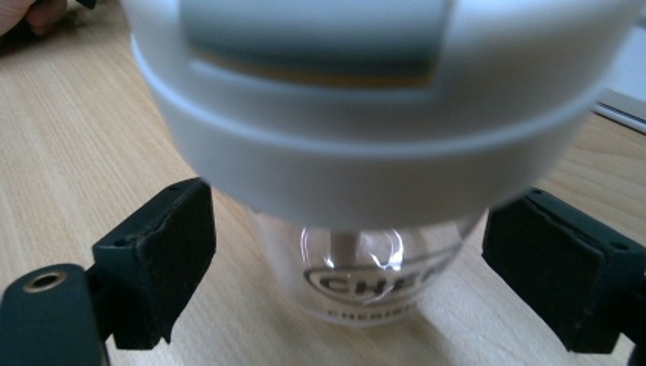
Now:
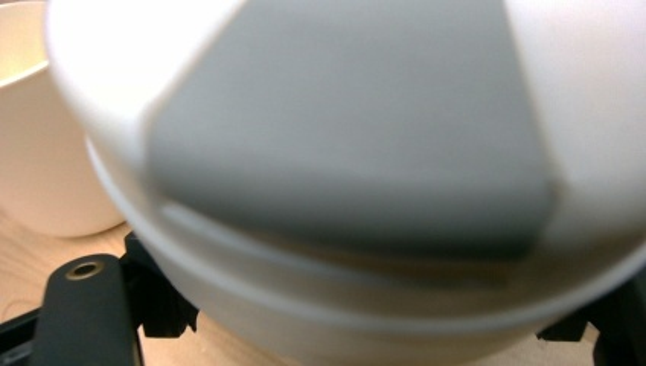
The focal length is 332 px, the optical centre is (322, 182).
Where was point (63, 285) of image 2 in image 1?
on the gripper
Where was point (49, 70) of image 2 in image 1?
out of view
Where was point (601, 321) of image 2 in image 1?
on the gripper
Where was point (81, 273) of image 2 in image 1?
on the gripper
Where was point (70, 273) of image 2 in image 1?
on the gripper
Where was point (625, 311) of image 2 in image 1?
on the gripper
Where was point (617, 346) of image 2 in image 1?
on the gripper
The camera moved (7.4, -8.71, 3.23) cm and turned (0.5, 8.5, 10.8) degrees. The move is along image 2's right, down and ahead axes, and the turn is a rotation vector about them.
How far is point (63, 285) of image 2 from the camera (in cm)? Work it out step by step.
Same point in image 1: it moves with the camera, so can't triangulate
Depth by eye ≈ 5.6 cm
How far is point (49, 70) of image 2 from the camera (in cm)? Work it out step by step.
Same point in image 1: out of view, so can't triangulate
Depth by eye ≈ 12.4 cm
